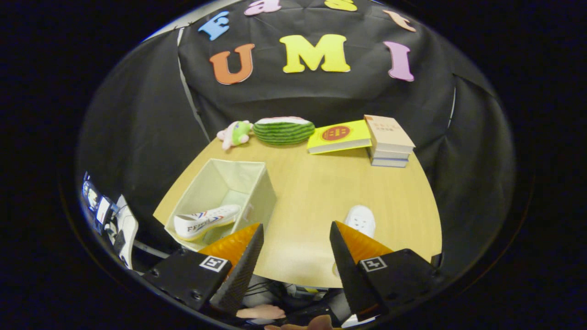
Given 60 centimeters, is the box near column 257, row 183 nearer the camera than that? Return JSON.
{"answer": true}
Compared to the spot at pixel column 280, row 274, how much farther from the lens is the watermelon-striped cushion near column 283, row 130 (cm)? Return JSON.
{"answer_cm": 33.1}
Please report the distance between the lens and the small plush toy near column 235, row 134. (Unit: cm) Return JSON.
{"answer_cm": 69.6}
